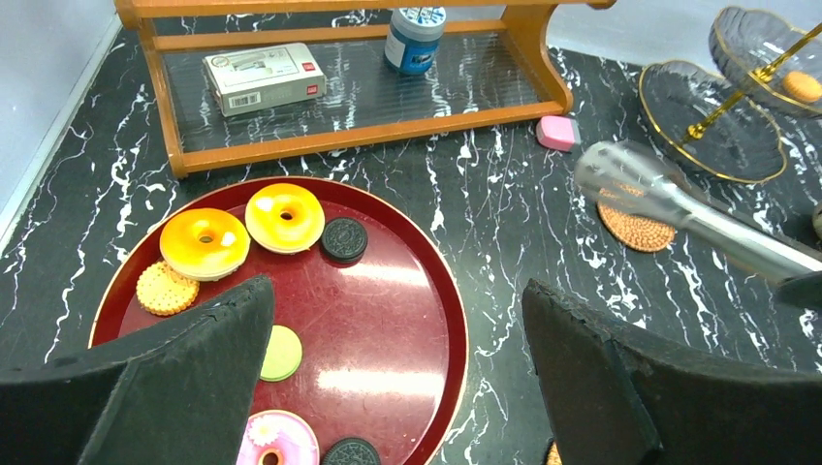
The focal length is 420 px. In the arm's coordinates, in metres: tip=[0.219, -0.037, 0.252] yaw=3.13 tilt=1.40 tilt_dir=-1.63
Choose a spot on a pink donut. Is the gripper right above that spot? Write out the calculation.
Pink donut: at (278, 436)
Spot straight below the gripper: (335, 393)
Offset right in the picture ≈ -0.041 m
Offset up in the picture ≈ -0.035 m
Picture right, in the arm's axes = (cos(yaw), sin(yaw)) = (cos(3.13), sin(3.13)) = (-1.000, 0.012)
Picture up, in the arm's axes = (-sin(yaw), cos(yaw)) = (-0.012, -1.000)
Move = offset right * picture right + offset up * picture up = -0.041 * (-1.000, 0.012) + (-0.035) * (-0.012, -1.000) = (0.041, 0.035) m
Target = tip + move = (0.219, -0.037) + (0.041, 0.035) = (0.260, -0.002) m
Distance to move = sqrt(0.041^2 + 0.035^2) = 0.054 m
Lined up (within 0.02 m)? 0.054 >= 0.02, so no
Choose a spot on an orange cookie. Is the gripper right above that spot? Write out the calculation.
Orange cookie: at (167, 290)
Spot straight below the gripper: (335, 393)
Offset right in the picture ≈ -0.146 m
Offset up in the picture ≈ 0.073 m
Picture right, in the arm's axes = (cos(yaw), sin(yaw)) = (cos(3.13), sin(3.13)) = (-1.000, 0.012)
Picture up, in the arm's axes = (-sin(yaw), cos(yaw)) = (-0.012, -1.000)
Move = offset right * picture right + offset up * picture up = -0.146 * (-1.000, 0.012) + 0.073 * (-0.012, -1.000) = (0.145, -0.075) m
Target = tip + move = (0.219, -0.037) + (0.145, -0.075) = (0.364, -0.112) m
Distance to move = sqrt(0.145^2 + (-0.075)^2) = 0.163 m
Lined up (within 0.02 m)? 0.163 >= 0.02, so no
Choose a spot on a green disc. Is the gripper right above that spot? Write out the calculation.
Green disc: at (283, 353)
Spot straight below the gripper: (335, 393)
Offset right in the picture ≈ -0.046 m
Offset up in the picture ≈ 0.028 m
Picture right, in the arm's axes = (cos(yaw), sin(yaw)) = (cos(3.13), sin(3.13)) = (-1.000, 0.012)
Picture up, in the arm's axes = (-sin(yaw), cos(yaw)) = (-0.012, -1.000)
Move = offset right * picture right + offset up * picture up = -0.046 * (-1.000, 0.012) + 0.028 * (-0.012, -1.000) = (0.046, -0.029) m
Target = tip + move = (0.219, -0.037) + (0.046, -0.029) = (0.265, -0.066) m
Distance to move = sqrt(0.046^2 + (-0.029)^2) = 0.054 m
Lined up (within 0.02 m)? 0.054 >= 0.02, so no
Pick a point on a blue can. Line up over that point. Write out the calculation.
Blue can: at (418, 23)
Spot straight below the gripper: (335, 393)
Offset right in the picture ≈ 0.055 m
Offset up in the picture ≈ 0.389 m
Picture right, in the arm's axes = (cos(yaw), sin(yaw)) = (cos(3.13), sin(3.13)) = (-1.000, 0.012)
Picture up, in the arm's axes = (-sin(yaw), cos(yaw)) = (-0.012, -1.000)
Move = offset right * picture right + offset up * picture up = 0.055 * (-1.000, 0.012) + 0.389 * (-0.012, -1.000) = (-0.060, -0.388) m
Target = tip + move = (0.219, -0.037) + (-0.060, -0.388) = (0.159, -0.425) m
Distance to move = sqrt((-0.060)^2 + (-0.388)^2) = 0.393 m
Already lined up (within 0.02 m)? 0.393 >= 0.02, so no
